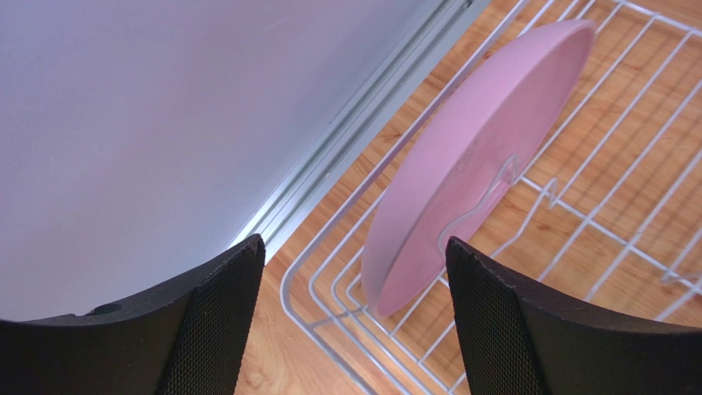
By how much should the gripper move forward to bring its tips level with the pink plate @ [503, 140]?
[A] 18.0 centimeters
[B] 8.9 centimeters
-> B
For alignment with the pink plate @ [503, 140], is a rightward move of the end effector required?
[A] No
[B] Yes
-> B
